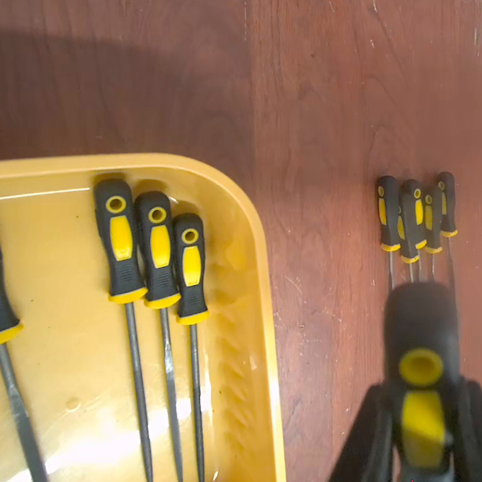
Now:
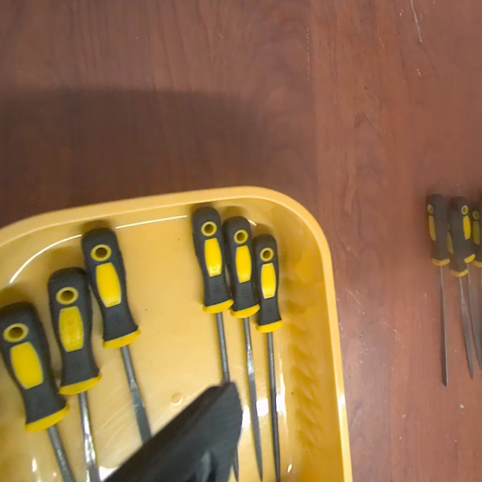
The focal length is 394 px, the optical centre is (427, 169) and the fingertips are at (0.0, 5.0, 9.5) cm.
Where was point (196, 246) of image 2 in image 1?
[99, 225]
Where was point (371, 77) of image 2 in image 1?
[318, 43]
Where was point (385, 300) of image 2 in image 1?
[329, 288]
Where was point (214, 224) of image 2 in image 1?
[123, 199]
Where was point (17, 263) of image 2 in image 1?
out of view
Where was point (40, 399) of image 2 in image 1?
out of view
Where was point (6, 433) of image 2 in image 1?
out of view
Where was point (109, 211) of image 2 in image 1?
out of view
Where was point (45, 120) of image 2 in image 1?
out of view
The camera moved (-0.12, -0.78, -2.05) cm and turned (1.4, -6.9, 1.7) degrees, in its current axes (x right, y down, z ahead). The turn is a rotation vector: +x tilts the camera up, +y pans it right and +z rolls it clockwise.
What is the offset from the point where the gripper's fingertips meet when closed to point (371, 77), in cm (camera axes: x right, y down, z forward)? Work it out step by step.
Match in image 1: (318, 43)
Lens distortion: small, but non-square pixels can throw off triangulation
Depth ≈ 32.6 cm
Right of the camera ≈ -4.7 cm
Down from the camera ≈ -7.2 cm
From the fingertips = (right, down, depth) - fingertips = (-4.7, -7.2, 32.6) - (0.0, 5.0, 9.5) = (-4.7, -12.2, 23.1) cm
Between the fingers? no
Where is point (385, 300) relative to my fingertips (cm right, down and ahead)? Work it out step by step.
Match in image 1: (329, 288)
Lens distortion: small
Corrected for the turn = (329, 288) rotated by (-1.4, 6.9, -1.7) degrees = (381, 298)
Shift in x = 381 - 385 = -4 px, too small to triangulate
Depth ≈ 34.1 cm
Right of the camera ≈ -3.6 cm
Down from the camera ≈ 10.6 cm
From the fingertips = (right, down, depth) - fingertips = (-3.6, 10.6, 34.1) - (0.0, 5.0, 9.5) = (-3.6, 5.6, 24.6) cm
Between the fingers? no
